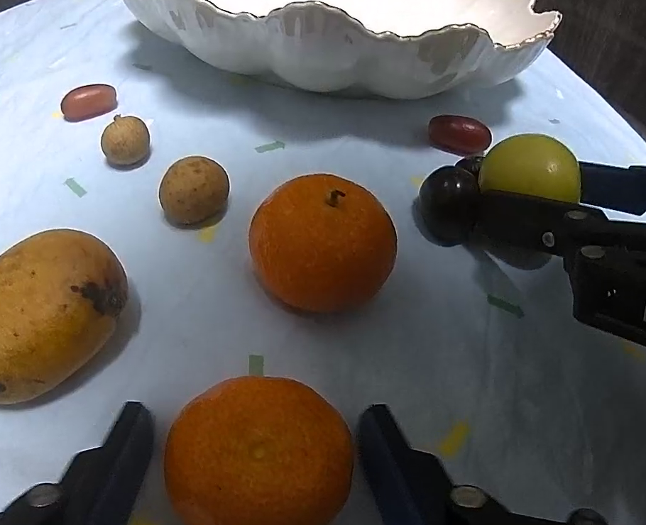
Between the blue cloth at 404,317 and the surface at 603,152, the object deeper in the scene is the surface at 603,152.
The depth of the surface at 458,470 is twelve centimetres.
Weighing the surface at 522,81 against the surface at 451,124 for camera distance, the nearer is the surface at 451,124.
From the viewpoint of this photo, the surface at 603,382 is fourteen centimetres away.
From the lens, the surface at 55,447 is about ten centimetres away.
